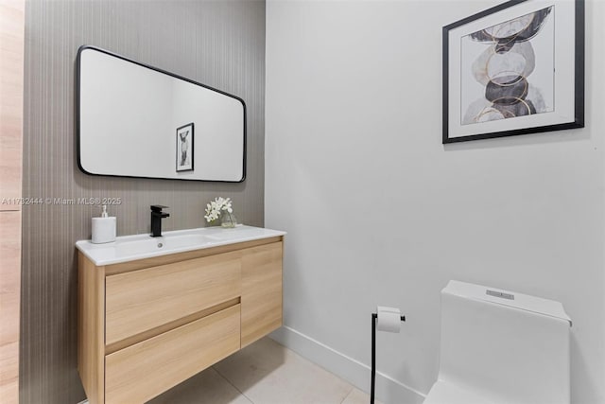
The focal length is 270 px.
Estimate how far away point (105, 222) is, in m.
1.298
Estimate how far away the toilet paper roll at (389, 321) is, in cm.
115.3
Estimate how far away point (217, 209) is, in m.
1.789
